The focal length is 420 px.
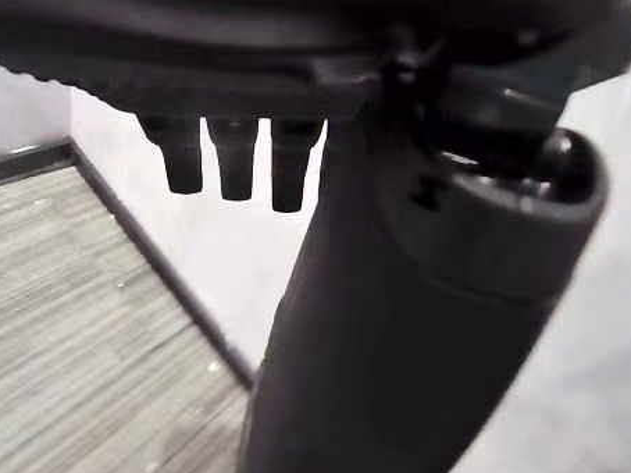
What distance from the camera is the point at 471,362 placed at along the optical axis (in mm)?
96

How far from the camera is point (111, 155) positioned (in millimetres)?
687

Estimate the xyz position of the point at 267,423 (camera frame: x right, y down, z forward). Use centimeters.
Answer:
(-1.5, 5.9, 13.5)

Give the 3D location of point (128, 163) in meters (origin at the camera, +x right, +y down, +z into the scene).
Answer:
(-0.308, -0.120, 0.661)

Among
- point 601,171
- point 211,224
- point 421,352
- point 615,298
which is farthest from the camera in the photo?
point 211,224

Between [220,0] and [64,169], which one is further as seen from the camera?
[64,169]

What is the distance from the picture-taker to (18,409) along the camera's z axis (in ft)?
1.778

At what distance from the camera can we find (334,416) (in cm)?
11.7

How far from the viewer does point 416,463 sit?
11.9 cm

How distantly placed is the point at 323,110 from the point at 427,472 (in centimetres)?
10.3

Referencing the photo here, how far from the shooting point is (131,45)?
0.054 m

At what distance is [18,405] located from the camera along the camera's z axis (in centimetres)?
54.5

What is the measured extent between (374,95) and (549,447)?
42.3 centimetres

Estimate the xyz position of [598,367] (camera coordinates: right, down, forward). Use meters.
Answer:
(0.202, 0.093, 0.319)

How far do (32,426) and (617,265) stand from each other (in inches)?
26.00

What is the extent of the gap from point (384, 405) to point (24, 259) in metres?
0.734

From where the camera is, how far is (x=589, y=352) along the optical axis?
1.044 feet

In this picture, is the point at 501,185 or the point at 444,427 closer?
the point at 501,185

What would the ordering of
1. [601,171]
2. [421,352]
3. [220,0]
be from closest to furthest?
[220,0] < [601,171] < [421,352]

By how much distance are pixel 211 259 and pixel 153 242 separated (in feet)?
0.585

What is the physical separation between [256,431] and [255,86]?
4.67 inches

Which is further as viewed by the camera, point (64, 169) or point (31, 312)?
point (64, 169)

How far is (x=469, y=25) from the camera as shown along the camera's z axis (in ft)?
0.176
